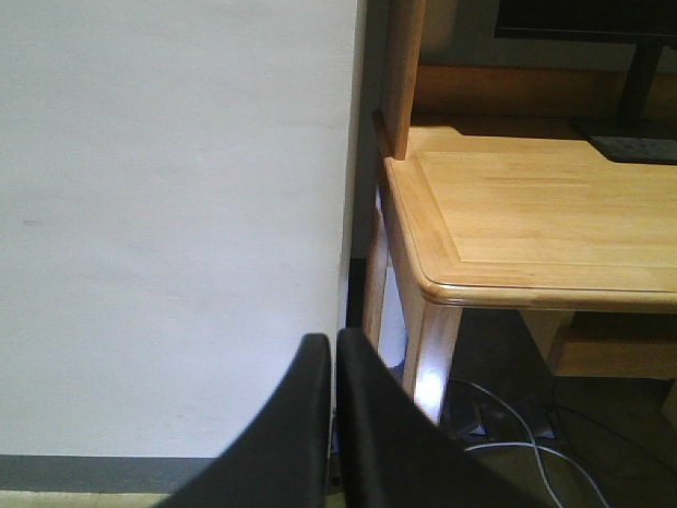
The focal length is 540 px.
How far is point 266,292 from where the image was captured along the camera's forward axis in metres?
0.76

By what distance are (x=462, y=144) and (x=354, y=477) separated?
0.72 m

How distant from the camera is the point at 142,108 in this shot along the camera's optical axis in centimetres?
68.7

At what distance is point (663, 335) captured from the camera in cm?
52.5

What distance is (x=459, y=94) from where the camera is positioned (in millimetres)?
839

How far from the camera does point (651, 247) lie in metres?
0.54

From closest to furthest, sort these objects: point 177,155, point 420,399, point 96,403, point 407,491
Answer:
point 407,491 → point 420,399 → point 177,155 → point 96,403

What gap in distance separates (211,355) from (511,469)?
66.7 centimetres

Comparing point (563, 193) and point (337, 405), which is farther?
point (563, 193)

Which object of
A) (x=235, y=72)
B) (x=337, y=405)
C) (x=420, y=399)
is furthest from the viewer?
(x=235, y=72)

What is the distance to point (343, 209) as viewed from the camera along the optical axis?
69.6 cm

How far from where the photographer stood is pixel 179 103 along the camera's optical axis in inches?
26.98

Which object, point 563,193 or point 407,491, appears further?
point 563,193

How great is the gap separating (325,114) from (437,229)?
0.638 feet

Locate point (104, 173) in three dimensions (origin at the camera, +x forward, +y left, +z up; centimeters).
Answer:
(73.4, 31.9, 11.0)

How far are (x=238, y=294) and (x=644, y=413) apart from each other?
1.01 metres

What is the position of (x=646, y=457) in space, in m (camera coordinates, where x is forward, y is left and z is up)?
(1.246, -0.689, -0.453)

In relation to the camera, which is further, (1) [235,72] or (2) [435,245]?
(1) [235,72]

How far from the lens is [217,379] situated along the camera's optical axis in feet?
2.81

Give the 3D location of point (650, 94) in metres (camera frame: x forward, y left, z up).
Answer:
(0.862, -0.493, 0.253)

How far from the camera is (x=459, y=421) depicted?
3.826ft

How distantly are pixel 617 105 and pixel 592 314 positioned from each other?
0.49 m

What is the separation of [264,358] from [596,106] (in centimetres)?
66.1
